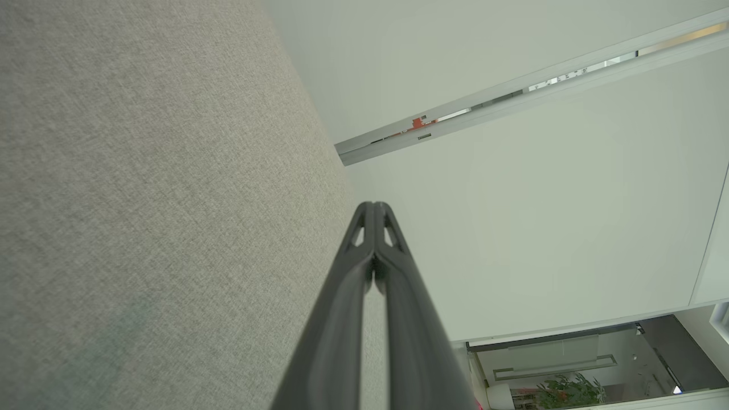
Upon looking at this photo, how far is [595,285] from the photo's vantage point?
91.5 centimetres

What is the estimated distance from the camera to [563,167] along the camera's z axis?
71.8cm

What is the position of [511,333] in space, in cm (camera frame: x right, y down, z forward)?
(58.5, 54.8, 108.5)

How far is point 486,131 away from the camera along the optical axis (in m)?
0.698

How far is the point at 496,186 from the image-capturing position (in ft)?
2.530

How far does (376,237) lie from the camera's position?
82 mm

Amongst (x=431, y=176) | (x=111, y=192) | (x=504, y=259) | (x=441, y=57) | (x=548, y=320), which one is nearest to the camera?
(x=111, y=192)

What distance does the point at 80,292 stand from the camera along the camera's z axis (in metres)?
0.113

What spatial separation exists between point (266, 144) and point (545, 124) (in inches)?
27.03

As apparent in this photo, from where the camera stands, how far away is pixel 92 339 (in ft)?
0.369

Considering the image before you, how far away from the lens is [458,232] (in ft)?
2.853

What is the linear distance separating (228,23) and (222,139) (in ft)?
0.439

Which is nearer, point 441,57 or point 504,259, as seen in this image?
point 441,57

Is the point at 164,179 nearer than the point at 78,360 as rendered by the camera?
No

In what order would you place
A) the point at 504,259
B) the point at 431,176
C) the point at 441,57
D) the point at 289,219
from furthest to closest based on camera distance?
the point at 504,259
the point at 431,176
the point at 441,57
the point at 289,219

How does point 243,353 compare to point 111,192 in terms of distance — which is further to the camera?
point 243,353

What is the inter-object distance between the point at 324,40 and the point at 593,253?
0.996 meters

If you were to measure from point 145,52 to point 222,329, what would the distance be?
18.0cm

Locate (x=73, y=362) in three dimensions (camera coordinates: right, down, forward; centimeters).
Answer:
(-12.0, 6.8, 10.5)

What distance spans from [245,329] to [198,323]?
35mm

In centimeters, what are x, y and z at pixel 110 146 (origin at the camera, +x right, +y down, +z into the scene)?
(-13.0, -2.6, 13.7)

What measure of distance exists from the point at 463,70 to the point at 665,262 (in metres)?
0.842

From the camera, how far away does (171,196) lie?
16.0 centimetres
